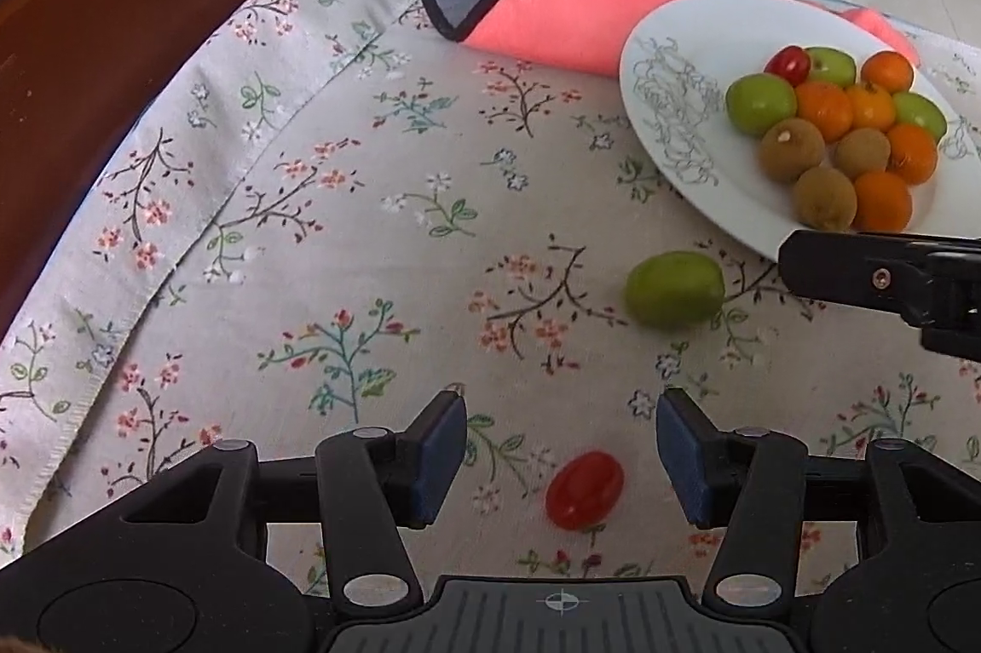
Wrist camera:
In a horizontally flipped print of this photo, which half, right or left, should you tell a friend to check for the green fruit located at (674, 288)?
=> Left.
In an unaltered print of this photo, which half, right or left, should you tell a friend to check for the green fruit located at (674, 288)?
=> Right.
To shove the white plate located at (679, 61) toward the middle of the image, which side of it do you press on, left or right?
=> Right.
